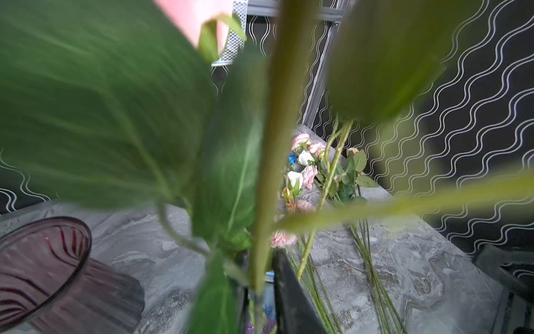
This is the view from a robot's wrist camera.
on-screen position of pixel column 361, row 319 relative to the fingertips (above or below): below
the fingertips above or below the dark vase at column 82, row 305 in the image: above
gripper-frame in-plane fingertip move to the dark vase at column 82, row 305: left: 0.211 m, down: 0.154 m
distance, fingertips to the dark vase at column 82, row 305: 0.267 m
